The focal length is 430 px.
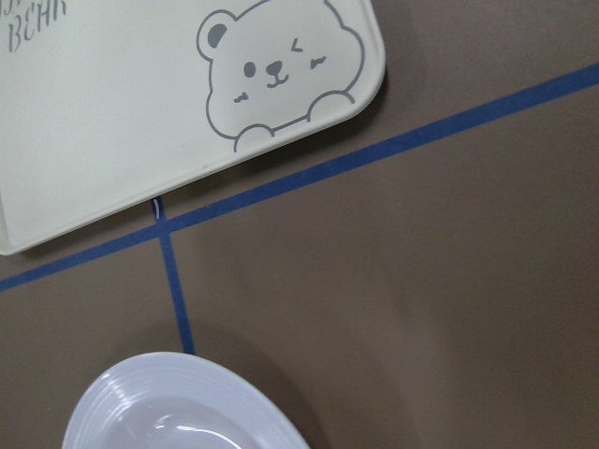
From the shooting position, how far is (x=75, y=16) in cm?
35.9

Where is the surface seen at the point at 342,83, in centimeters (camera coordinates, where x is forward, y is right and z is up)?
(26.3, 2.5, 8.5)

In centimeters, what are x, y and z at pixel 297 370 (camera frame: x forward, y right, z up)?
(27.5, -0.2, -9.4)

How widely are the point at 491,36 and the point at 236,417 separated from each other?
0.848 ft

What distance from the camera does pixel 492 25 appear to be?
9.14 inches

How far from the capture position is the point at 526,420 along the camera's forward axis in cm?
22.3

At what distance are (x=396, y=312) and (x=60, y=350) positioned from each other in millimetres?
287

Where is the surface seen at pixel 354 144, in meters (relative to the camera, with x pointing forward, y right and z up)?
(0.262, 0.032, 0.048)

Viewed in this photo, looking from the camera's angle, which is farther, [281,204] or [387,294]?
[281,204]

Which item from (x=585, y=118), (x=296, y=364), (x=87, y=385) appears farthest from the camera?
(x=87, y=385)

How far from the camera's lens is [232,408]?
25.6 cm

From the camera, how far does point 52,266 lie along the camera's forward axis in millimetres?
368

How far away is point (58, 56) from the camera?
0.365m

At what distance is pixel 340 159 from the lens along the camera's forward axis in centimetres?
26.6

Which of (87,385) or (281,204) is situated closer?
(281,204)

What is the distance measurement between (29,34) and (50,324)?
0.256m

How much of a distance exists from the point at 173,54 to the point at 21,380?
0.314 m

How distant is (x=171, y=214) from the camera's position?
31.7 cm

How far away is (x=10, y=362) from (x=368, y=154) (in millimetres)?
371

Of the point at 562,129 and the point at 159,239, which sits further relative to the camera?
the point at 159,239

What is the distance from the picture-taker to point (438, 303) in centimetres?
24.1

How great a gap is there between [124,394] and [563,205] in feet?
0.947

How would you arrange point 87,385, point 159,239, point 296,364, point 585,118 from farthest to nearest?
point 87,385
point 159,239
point 296,364
point 585,118
